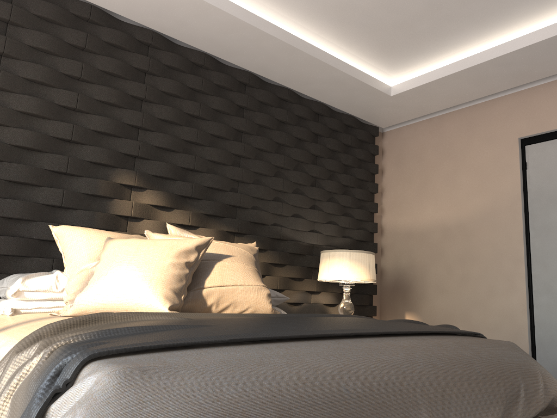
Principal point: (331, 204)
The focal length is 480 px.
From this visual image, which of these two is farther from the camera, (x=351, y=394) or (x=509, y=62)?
(x=509, y=62)

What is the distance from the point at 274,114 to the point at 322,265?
1.31m

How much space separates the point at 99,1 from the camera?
2.99m

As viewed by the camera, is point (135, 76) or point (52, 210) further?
point (135, 76)

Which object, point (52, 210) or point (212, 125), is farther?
point (212, 125)

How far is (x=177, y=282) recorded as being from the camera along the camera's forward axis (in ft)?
6.58

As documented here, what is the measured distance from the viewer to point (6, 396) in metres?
1.14

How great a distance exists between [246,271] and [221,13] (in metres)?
1.73

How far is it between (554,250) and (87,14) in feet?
11.9

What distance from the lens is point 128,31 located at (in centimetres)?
319

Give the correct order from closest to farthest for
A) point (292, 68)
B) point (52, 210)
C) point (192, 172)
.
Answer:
point (52, 210) → point (192, 172) → point (292, 68)

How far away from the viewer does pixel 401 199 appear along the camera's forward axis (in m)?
4.75

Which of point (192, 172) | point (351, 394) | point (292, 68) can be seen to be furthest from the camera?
point (292, 68)

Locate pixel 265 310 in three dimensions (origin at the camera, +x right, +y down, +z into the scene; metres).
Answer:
(-0.32, 0.52, 2.35)

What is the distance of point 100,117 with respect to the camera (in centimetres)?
296

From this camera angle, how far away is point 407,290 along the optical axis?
451cm

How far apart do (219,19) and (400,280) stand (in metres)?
2.80

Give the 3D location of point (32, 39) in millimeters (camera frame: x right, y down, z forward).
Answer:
(-1717, -949, 2756)

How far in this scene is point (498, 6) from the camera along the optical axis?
320 cm

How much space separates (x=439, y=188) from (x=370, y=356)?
324 centimetres

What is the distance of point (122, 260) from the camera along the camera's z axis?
2.02 m

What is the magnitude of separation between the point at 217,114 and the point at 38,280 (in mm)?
1776

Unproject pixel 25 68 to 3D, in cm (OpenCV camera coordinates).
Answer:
(-173, -77, 271)
